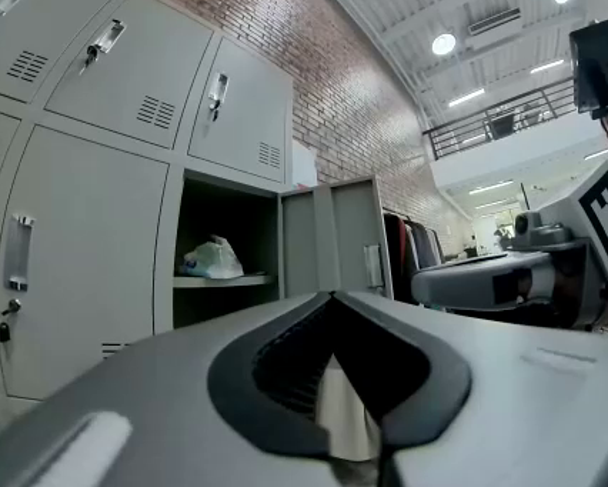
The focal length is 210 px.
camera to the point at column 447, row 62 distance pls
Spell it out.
three hundred thirty-three centimetres
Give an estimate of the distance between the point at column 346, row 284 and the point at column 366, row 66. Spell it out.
three hundred forty-four centimetres
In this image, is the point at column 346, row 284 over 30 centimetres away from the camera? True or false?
true
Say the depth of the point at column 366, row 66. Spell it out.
two hundred forty-three centimetres
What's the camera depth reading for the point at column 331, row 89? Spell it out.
one hundred sixty-three centimetres
